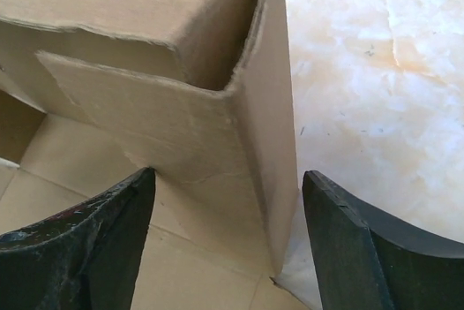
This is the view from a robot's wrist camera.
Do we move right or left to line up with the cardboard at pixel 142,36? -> Left
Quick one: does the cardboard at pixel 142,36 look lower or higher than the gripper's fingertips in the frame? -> Higher
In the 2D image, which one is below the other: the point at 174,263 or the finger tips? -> The point at 174,263
